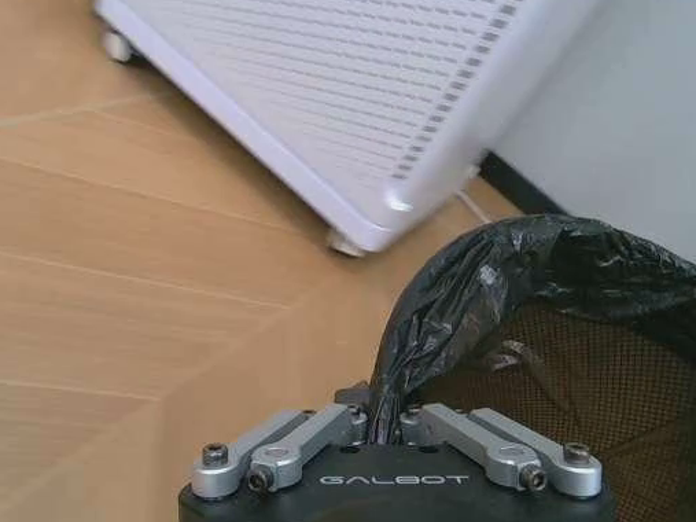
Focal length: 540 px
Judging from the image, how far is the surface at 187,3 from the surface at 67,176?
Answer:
Looks like 27.0 cm.
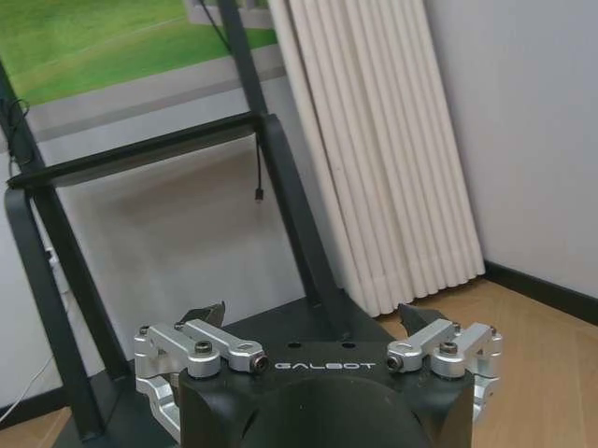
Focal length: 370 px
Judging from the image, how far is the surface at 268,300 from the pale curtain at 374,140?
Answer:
Looks like 53.4 cm.
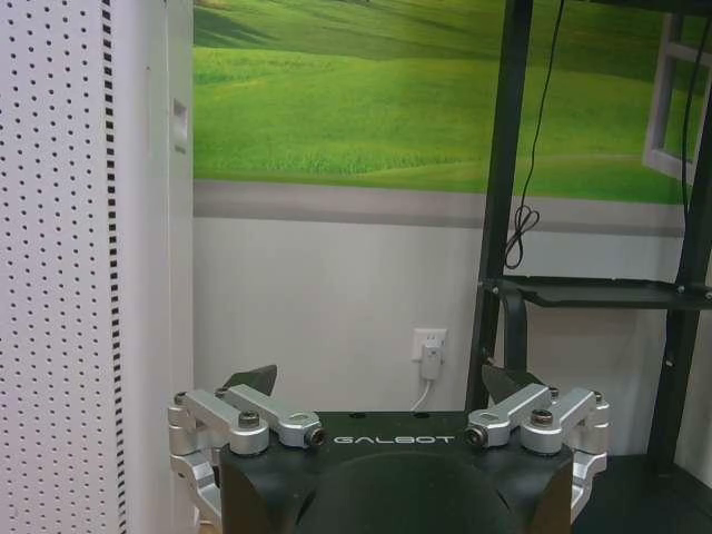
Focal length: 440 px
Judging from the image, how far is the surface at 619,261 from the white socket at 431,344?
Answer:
Looks like 54.0 cm.
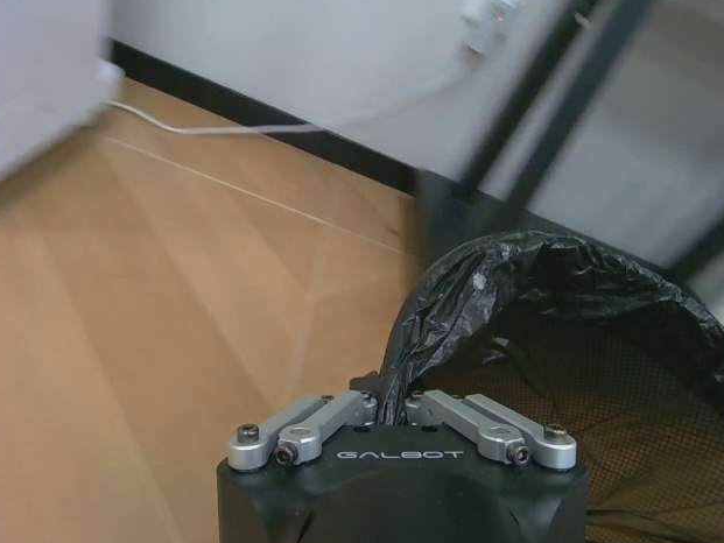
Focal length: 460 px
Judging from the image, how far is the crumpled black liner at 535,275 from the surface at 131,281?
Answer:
Looks like 47.6 cm.
